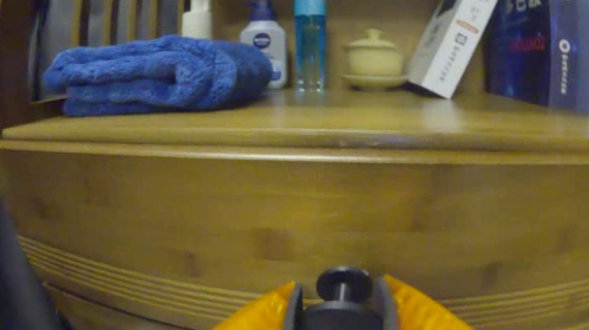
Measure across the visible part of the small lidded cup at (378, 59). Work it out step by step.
Real size ≈ 6.4 cm
Opposite edges: (346, 59), (402, 59)
Size in the image = 402 - 346 = 56 px
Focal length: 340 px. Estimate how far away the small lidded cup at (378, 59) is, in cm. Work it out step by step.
Depth = focal length · real size / size in the image = 340 · 6.4 / 56 = 38.9 cm
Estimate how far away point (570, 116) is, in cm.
23.0
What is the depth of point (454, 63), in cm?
30.4
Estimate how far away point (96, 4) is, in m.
0.249
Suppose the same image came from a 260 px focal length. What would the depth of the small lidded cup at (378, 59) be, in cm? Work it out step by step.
Depth = focal length · real size / size in the image = 260 · 6.4 / 56 = 29.7 cm
